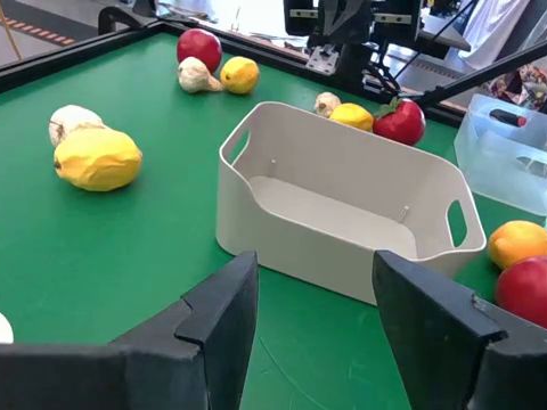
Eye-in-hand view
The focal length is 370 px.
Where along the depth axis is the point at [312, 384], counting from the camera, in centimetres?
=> about 22.4cm
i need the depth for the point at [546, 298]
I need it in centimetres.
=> about 26.5cm
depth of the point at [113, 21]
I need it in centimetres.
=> about 64.2cm
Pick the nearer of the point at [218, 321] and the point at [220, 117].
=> the point at [218, 321]
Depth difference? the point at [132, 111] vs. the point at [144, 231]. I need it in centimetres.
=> about 14.9cm
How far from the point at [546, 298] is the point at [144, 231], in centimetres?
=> about 30.9cm
